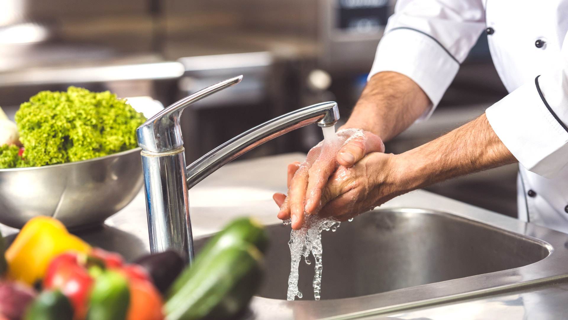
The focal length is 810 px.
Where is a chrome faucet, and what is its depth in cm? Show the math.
Pixel: (182, 177)
Edges: (146, 201), (334, 102)
Size in the image = sqrt((334 - 146)^2 + (201 - 102)^2) = 212 px
Actual size ≈ 26.2 cm
Depth = focal length * actual size / size in the image = 810 * 26.2 / 212 = 100.1 cm
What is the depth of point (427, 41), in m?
1.584
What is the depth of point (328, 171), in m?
1.199
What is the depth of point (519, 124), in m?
1.136
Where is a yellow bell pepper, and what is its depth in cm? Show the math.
Pixel: (40, 248)
Edges: (8, 269), (67, 231)
Size in the image = sqrt((67 - 8)^2 + (269 - 231)^2) = 70 px
Actual size ≈ 6.7 cm
Depth = focal length * actual size / size in the image = 810 * 6.7 / 70 = 77.5 cm
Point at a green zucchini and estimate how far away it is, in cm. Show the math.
Pixel: (224, 241)
Edges: (166, 295), (261, 223)
Size in the image = sqrt((261 - 166)^2 + (295 - 223)^2) = 119 px
Actual size ≈ 10.9 cm
Depth = focal length * actual size / size in the image = 810 * 10.9 / 119 = 74.2 cm
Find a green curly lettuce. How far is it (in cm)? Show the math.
Pixel: (75, 126)
Edges: (17, 130), (145, 121)
Size in the image = sqrt((145 - 17)^2 + (130 - 121)^2) = 128 px
Actual size ≈ 19.0 cm
Depth = focal length * actual size / size in the image = 810 * 19.0 / 128 = 120.2 cm
